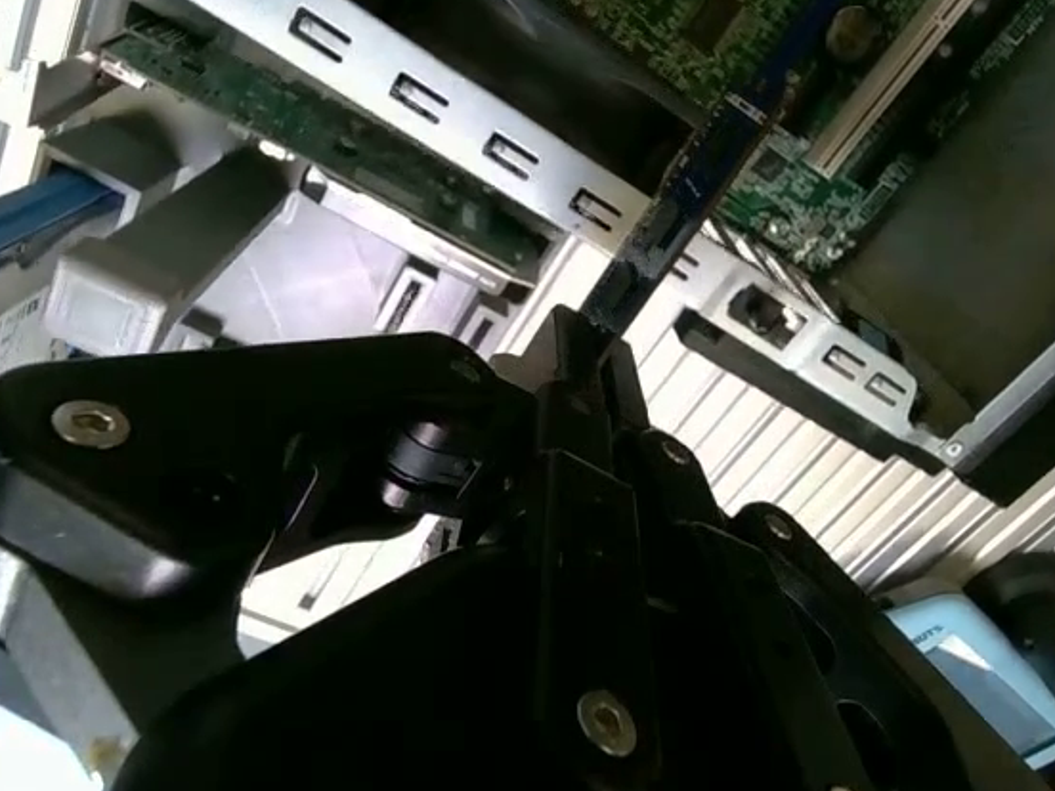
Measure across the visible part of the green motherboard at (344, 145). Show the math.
Real size: about 15.8 cm
Edges: (128, 30), (541, 250)
Apparent size = sqrt((541 - 128)^2 + (250 - 30)^2) = 468 px
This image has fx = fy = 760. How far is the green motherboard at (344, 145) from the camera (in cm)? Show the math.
Distance from the camera = focal length * real size / apparent size = 760 * 15.8 / 468 = 25.7 cm
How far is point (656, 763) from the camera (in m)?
0.06
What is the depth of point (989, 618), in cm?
46.4
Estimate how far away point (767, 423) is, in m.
0.40
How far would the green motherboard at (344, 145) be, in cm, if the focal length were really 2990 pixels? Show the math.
Distance from the camera = focal length * real size / apparent size = 2990 * 15.8 / 468 = 100.9 cm
